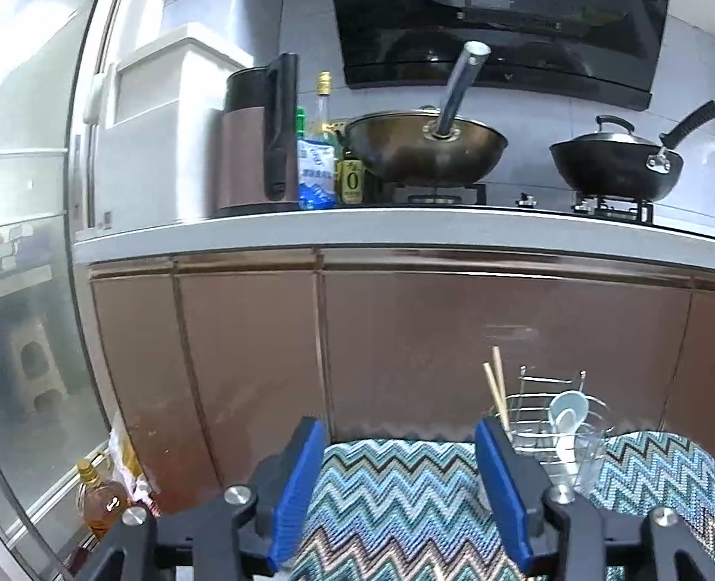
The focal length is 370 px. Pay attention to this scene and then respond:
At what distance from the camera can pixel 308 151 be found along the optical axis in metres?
0.697

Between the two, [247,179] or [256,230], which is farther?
[247,179]

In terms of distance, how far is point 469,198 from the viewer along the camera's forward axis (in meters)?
0.742

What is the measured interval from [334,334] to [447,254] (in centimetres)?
19.3

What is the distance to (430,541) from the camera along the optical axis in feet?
1.071

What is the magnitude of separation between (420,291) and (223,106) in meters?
0.504

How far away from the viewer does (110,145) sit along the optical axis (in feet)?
1.791

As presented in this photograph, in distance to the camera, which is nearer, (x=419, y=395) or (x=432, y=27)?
(x=419, y=395)

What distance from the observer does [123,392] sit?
0.664m

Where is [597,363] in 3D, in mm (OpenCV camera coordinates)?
(346, 99, 440)

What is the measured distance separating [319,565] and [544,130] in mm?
1109

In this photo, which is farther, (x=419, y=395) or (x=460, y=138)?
(x=460, y=138)

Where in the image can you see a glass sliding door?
[0,285]

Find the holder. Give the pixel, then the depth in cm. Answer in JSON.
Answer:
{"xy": [552, 436], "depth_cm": 32.5}

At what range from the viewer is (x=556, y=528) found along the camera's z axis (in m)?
0.059

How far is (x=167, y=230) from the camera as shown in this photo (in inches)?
21.13

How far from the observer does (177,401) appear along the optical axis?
0.625m

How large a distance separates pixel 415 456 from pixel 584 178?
639 millimetres

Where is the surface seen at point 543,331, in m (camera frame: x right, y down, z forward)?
(0.251, 0.052, 0.449)
